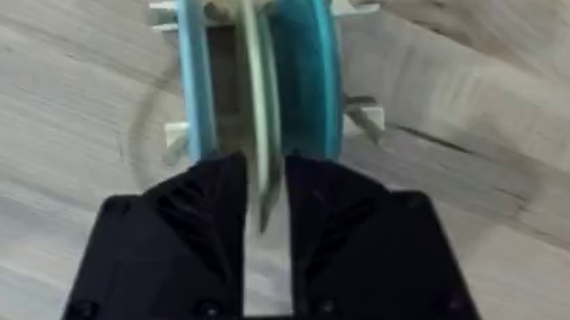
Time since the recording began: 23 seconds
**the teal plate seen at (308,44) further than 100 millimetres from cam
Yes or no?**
yes

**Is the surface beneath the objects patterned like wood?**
Yes, it is.

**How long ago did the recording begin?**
23 seconds ago

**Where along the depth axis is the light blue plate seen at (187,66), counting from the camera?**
195 millimetres

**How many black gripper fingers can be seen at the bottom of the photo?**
There are two black gripper fingers.

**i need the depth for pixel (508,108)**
314 millimetres

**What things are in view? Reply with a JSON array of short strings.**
["light blue plate", "pale green plate", "teal plate", "rack with pale pegs", "black gripper fingers", "wood-look surface"]

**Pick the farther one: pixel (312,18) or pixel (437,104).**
pixel (437,104)

